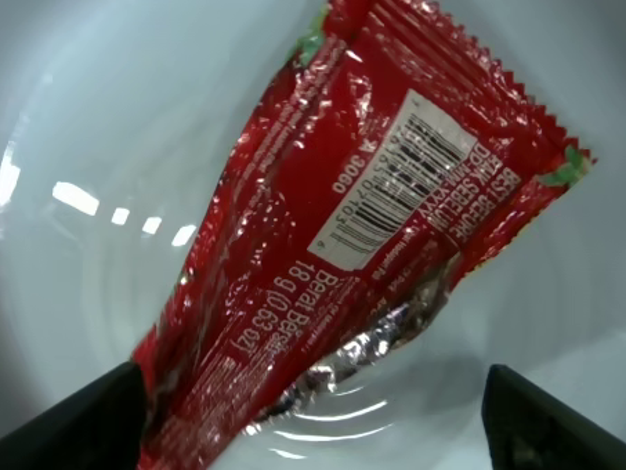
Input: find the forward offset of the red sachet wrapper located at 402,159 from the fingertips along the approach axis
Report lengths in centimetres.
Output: ~0.7 centimetres
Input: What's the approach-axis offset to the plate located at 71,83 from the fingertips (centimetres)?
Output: ~1.5 centimetres
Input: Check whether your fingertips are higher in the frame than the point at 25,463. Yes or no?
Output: yes
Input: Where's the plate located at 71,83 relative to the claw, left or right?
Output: left
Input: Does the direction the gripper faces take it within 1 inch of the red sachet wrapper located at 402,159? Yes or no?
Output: no
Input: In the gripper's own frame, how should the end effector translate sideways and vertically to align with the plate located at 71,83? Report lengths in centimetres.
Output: left by 4.6 centimetres; up by 6.0 centimetres
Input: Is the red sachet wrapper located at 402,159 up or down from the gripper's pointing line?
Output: up
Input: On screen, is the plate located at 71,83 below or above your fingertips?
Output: above
